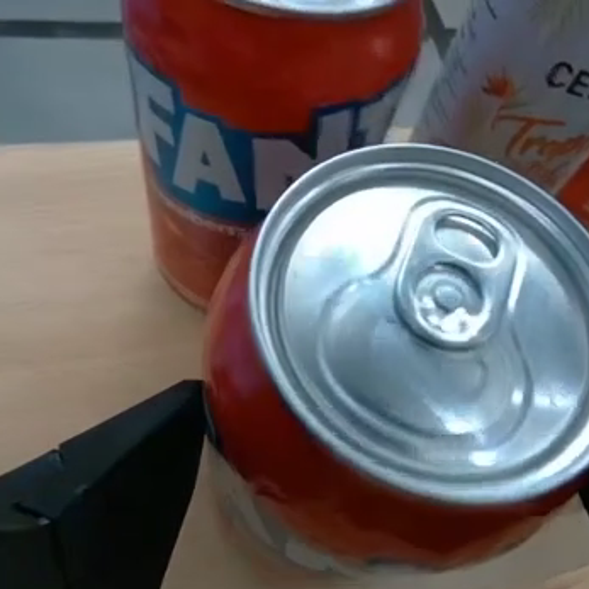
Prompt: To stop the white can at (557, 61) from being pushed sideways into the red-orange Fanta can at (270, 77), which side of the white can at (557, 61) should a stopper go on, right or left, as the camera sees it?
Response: left

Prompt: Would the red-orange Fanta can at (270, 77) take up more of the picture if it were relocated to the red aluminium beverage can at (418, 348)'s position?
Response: yes

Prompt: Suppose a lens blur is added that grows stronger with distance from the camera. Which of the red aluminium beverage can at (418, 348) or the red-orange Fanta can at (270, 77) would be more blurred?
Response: the red-orange Fanta can

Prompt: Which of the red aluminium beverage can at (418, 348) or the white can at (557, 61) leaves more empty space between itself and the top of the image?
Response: the red aluminium beverage can

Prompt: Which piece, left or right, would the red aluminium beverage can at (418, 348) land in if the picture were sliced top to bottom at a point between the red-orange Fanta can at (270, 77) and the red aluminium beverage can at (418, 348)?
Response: right

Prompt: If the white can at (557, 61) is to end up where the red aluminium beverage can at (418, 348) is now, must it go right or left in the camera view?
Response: left

